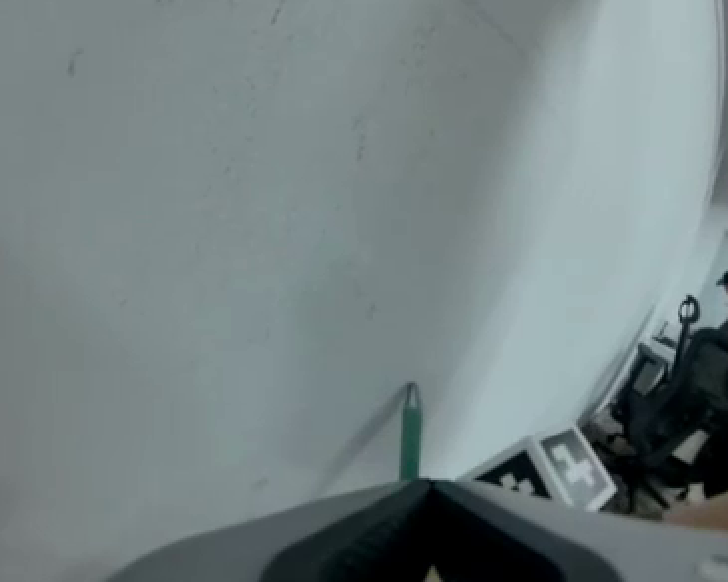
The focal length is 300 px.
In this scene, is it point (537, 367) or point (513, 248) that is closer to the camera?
point (513, 248)

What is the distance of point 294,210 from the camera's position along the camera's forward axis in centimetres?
14.8

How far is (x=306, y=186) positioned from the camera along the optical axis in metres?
0.147

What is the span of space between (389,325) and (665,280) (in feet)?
6.583

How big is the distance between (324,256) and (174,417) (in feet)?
0.411

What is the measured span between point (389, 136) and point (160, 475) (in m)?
0.244

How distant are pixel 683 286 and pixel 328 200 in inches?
155.71

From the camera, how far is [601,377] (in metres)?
1.049

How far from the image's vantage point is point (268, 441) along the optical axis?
194 millimetres

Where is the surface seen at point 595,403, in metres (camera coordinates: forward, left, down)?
(1.327, -1.321, 0.626)

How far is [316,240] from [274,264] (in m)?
0.025

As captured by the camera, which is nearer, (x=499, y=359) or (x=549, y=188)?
(x=549, y=188)

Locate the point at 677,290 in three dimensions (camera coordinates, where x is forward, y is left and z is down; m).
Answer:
(2.193, -3.302, -0.142)

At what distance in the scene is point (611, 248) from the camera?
44.4 centimetres

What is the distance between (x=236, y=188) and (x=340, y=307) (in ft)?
0.297

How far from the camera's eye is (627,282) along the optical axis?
0.642 meters

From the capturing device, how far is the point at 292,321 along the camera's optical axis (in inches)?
6.85

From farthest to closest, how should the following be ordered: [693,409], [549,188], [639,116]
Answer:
[693,409]
[639,116]
[549,188]

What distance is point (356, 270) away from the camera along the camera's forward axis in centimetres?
18.2

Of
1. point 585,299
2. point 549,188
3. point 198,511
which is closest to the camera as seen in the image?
point 198,511

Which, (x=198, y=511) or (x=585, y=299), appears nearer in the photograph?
(x=198, y=511)

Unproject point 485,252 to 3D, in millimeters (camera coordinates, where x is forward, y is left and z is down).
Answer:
(242, -102, -35)

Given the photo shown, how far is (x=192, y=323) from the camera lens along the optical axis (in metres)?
0.143
